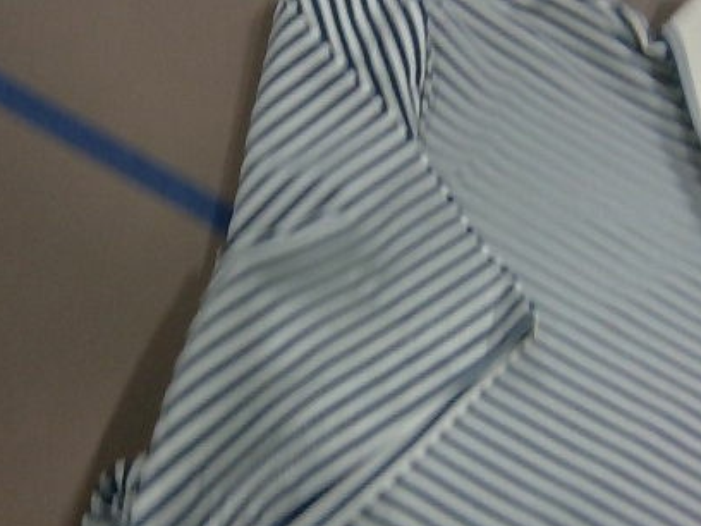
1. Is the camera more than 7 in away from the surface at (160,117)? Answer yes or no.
yes
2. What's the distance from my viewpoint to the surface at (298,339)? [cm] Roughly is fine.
~25 cm
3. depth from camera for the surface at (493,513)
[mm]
~262 mm
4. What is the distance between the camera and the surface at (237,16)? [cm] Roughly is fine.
~28 cm
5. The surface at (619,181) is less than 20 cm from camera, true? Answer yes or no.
no
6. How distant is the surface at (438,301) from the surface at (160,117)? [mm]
~113 mm
